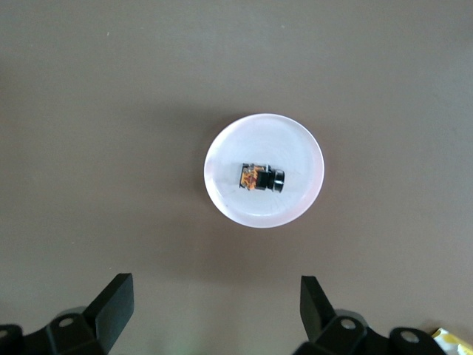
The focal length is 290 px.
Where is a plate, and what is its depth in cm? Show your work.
Pixel: (271, 140)
Edge pixels: (204, 170), (324, 170)
Apparent size = 324 − 204 = 120 px
Actual size ≈ 18.6 cm
Depth = focal length × actual size ÷ apparent size = 290 × 18.6 ÷ 120 = 45.0 cm
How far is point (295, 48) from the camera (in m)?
0.397
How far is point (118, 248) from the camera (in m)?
0.503
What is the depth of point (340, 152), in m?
0.449
